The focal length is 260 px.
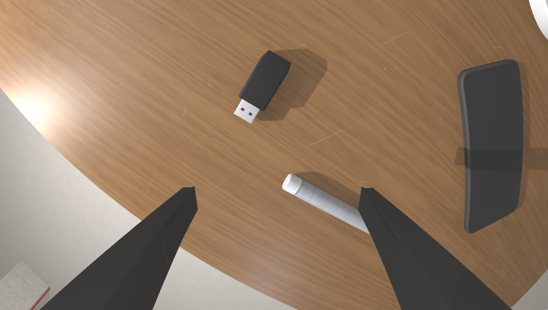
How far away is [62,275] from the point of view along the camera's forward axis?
158.4 centimetres

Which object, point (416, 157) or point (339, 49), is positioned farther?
point (416, 157)

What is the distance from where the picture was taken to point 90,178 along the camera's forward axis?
20.3 centimetres

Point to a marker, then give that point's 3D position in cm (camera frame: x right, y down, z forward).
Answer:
[323,201], at (3.6, 3.4, 18.2)

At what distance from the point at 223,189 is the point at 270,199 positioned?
0.123ft

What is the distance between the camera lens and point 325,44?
0.16 metres

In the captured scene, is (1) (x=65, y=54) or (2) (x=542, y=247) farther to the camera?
(2) (x=542, y=247)

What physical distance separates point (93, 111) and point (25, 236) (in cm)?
259.9

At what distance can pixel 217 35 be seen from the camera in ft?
0.53

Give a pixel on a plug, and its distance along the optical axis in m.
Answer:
(262,85), 0.159 m

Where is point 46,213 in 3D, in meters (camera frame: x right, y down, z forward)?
(-1.679, 0.432, 1.357)

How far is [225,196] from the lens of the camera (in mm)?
199

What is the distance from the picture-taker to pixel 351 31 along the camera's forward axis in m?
0.15

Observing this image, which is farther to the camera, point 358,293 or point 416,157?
point 358,293

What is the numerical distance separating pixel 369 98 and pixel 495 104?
0.11m

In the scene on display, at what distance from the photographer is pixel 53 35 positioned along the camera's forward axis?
16.0 centimetres

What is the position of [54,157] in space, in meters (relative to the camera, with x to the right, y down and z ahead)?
(-1.355, 0.012, 1.197)

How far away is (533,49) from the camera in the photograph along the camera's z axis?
0.457ft

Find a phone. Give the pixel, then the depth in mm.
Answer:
[491, 141], 163 mm

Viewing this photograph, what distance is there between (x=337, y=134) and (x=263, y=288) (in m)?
0.16
